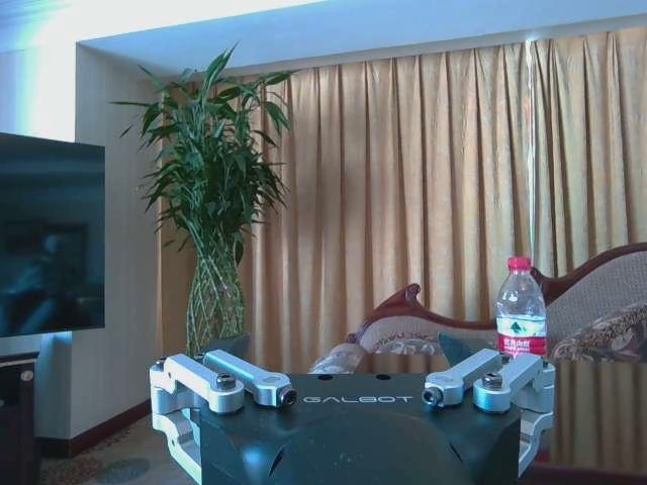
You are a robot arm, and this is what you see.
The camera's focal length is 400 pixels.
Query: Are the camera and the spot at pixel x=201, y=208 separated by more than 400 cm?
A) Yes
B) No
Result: B
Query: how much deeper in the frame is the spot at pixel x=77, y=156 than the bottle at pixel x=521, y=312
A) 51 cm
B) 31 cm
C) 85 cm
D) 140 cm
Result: D
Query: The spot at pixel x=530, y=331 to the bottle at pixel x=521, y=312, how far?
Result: 3 cm.
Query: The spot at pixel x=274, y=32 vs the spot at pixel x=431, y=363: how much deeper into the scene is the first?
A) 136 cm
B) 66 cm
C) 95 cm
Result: A
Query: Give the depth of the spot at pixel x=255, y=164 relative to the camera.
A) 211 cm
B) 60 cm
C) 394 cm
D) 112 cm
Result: A
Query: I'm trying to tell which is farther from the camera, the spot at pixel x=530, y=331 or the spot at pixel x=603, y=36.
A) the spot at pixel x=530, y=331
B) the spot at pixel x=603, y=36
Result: B
